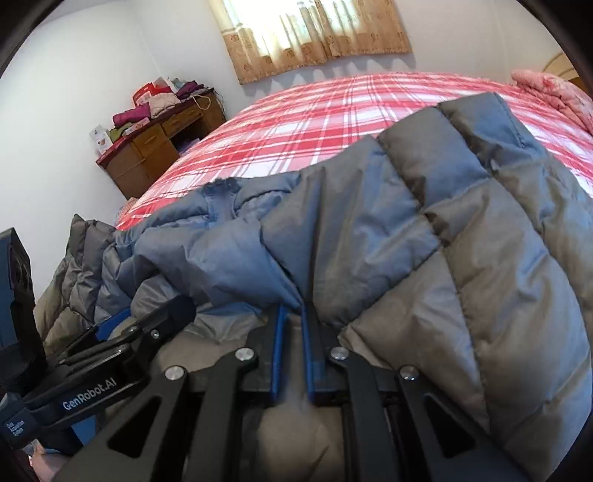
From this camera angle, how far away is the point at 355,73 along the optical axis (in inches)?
53.81

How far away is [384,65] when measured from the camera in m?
1.23

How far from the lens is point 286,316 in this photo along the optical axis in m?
0.11

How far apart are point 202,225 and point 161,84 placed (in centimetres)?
224.6

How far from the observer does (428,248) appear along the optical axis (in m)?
0.09

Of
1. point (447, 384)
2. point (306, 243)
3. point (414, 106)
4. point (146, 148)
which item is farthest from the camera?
point (146, 148)

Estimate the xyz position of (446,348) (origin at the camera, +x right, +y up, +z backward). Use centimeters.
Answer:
(5.6, -3.5, -6.3)

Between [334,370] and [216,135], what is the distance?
0.67 metres

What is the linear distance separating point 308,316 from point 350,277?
0.03 metres

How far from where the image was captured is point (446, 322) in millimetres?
69

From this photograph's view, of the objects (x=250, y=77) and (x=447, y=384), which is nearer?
(x=447, y=384)

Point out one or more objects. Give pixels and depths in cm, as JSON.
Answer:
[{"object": "jacket", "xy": [426, 252], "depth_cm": 9.1}]

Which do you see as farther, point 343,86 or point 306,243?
point 343,86

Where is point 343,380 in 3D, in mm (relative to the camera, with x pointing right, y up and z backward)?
(17, -43, -65)

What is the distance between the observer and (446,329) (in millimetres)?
67

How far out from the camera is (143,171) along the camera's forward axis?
1223 mm

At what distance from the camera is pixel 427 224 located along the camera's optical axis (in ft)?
0.31

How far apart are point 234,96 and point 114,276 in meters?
2.21
